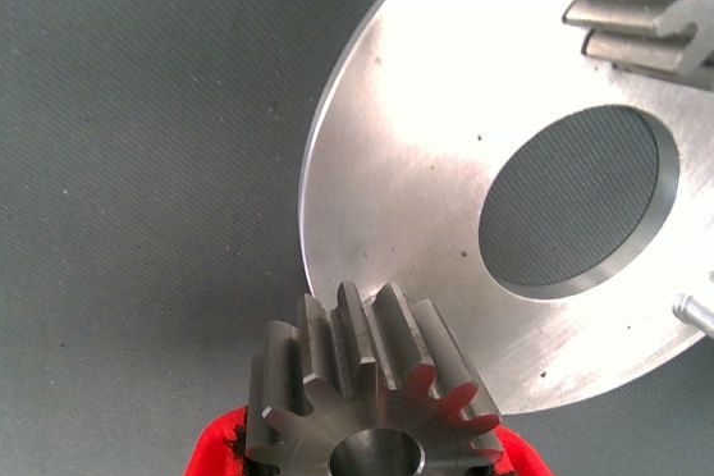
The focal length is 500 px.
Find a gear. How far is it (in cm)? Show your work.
Pixel: (371, 426)
Edges: (248, 412), (497, 412)
Size in pixels = 497 − 248 = 249 px
Real size ≈ 3.9 cm
Depth = focal length × real size ÷ size in pixels = 500 × 3.9 ÷ 249 = 7.8 cm
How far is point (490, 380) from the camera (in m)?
0.146
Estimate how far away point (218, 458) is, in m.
0.079
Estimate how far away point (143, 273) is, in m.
0.125
